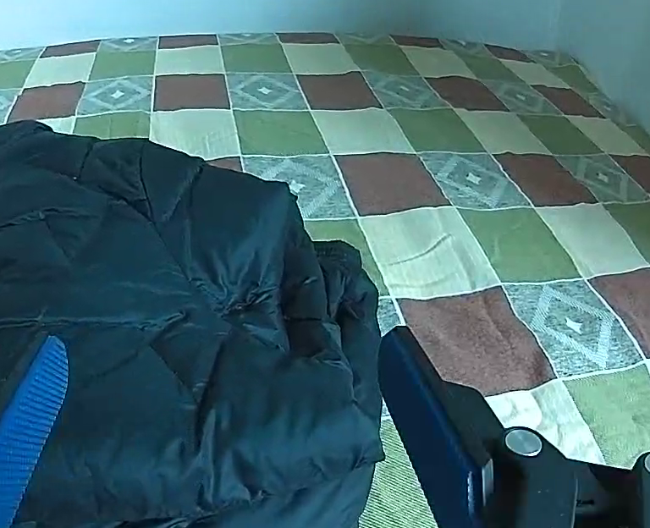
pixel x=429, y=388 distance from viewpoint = 9.7cm
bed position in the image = x=598, y=283
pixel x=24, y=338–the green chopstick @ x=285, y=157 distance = No green chopstick visible
